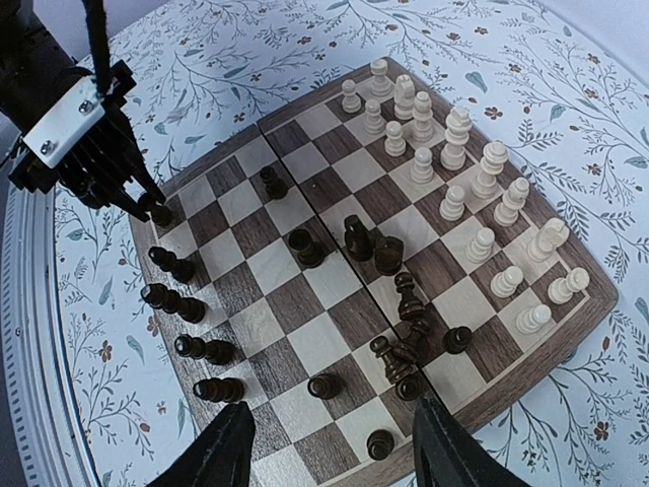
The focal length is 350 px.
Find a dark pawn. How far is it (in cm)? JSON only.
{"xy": [359, 246], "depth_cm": 19.8}
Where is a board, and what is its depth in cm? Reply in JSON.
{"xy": [296, 322], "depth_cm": 21.2}
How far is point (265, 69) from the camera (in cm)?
35.7
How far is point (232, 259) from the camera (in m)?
0.239
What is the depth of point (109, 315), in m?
0.270
